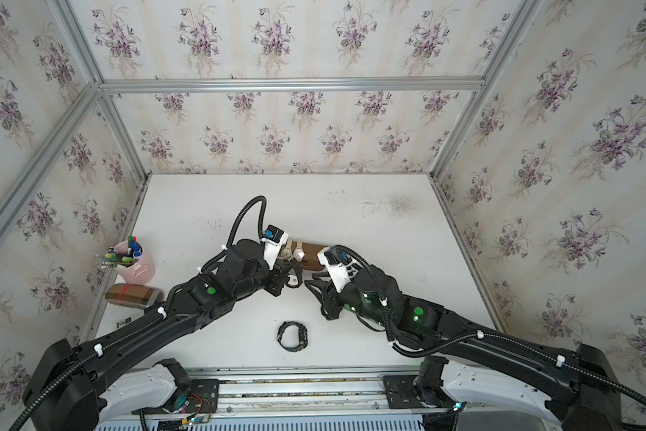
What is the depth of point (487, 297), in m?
0.951
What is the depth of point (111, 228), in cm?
103.7
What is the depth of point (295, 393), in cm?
75.5
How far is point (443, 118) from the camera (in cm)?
108.1
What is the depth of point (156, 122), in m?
1.077
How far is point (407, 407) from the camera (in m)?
0.723
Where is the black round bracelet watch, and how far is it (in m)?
(303, 332), 0.798 m
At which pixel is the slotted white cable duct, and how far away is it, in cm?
(409, 423), 71.2 cm
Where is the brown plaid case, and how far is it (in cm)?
(128, 296), 87.1 cm
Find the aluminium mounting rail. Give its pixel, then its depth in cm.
(243, 393), 75.6 cm
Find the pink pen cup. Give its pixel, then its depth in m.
(135, 266), 0.847 m
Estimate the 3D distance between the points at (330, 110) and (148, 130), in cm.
64.5
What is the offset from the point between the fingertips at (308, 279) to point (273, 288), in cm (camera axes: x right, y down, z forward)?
-7.9, 0.8, -5.4
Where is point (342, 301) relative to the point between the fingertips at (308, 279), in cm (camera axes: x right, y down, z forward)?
6.2, 2.3, -9.4
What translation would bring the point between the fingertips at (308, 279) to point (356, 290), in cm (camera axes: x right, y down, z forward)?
9.1, 0.0, -10.0
